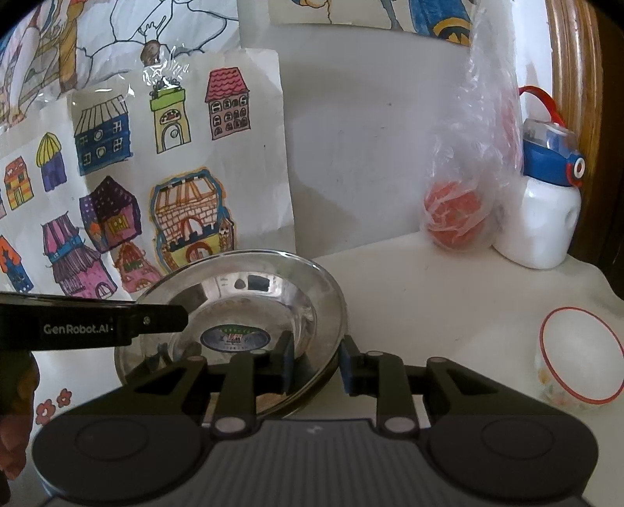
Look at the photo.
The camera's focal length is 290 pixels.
[request] Please report the distance between the lens and the white worktop seen at column 429, row 296. (in cm) Reply in plain English.
[reply] It's about 24.4 cm away.
[request] Tell me the distance from the camera to point column 408, row 348. (in cm) Reply in plain English.
[reply] Looks like 20.2 cm.
[request] Which one's further back, point column 205, row 208 or the shiny round steel plate seen at column 250, row 308? Reply in plain English.
[reply] Point column 205, row 208 sits farther back.
[request] Which one is less deep in the scene, point column 205, row 140 or point column 124, row 293? Reply in plain English.
[reply] Point column 205, row 140 is the nearer one.
[request] Check whether the distance from the camera to point column 140, row 165 is below 10 cm. Answer yes or no.
[reply] no
